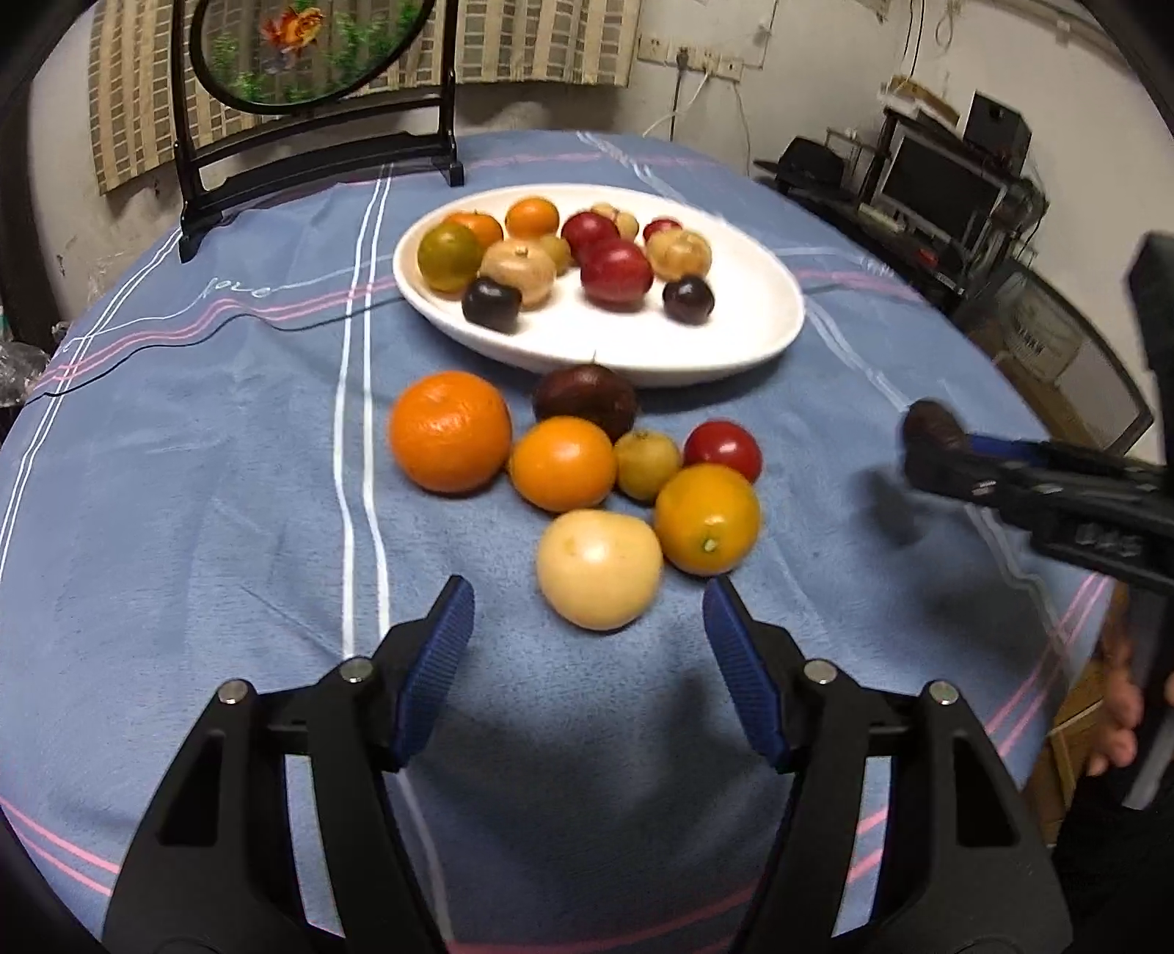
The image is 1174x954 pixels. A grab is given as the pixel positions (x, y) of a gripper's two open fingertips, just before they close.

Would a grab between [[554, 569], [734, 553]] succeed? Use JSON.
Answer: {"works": false, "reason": "too_narrow"}

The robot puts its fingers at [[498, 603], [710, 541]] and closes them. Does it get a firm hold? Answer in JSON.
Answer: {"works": false, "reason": "finger_hits_object"}

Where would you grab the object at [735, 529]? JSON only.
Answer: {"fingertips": [[602, 492], [702, 641]]}

